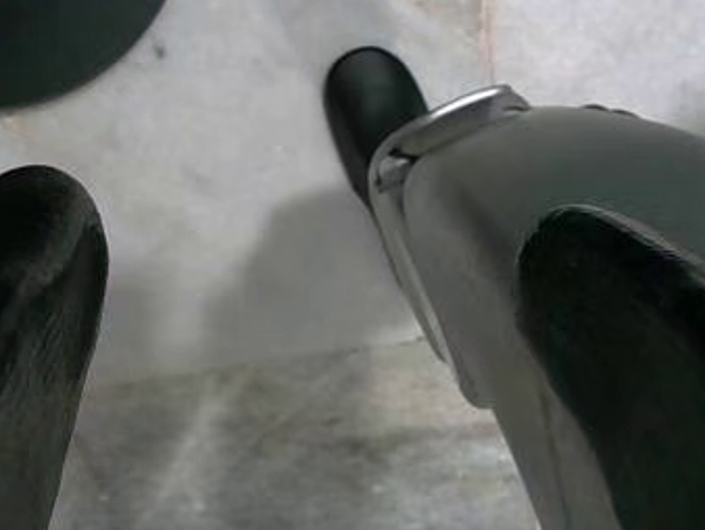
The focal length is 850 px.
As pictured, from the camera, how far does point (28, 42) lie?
0.554 m

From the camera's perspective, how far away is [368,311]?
0.630m

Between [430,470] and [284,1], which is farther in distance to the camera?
[430,470]

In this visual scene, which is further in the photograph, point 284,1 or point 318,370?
point 318,370

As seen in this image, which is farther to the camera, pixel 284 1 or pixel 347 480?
pixel 347 480

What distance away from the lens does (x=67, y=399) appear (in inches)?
3.59

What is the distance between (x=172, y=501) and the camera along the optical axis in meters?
0.660

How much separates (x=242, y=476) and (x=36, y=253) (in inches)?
23.78

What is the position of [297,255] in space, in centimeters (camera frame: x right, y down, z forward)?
(-4.1, -0.7, 61.8)

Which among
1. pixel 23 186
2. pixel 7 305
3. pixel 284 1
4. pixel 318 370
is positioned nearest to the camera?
pixel 7 305

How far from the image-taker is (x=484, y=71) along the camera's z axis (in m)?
0.597

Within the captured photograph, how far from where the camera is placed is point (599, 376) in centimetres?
9.2

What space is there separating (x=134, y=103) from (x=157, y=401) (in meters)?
0.224

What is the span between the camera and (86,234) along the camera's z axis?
9.4 centimetres

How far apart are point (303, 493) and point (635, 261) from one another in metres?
0.605

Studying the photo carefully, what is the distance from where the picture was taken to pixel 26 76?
0.562 m

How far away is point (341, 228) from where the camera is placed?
616 millimetres

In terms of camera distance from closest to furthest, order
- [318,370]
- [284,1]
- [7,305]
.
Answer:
[7,305] → [284,1] → [318,370]

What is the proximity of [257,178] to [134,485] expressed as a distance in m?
0.257

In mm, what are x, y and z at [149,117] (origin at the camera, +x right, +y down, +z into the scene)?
(-145, -104, 590)

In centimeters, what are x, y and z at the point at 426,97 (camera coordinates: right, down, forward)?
(5.1, -11.8, 59.8)

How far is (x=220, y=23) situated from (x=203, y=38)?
0.051ft

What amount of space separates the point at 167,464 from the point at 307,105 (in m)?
0.292
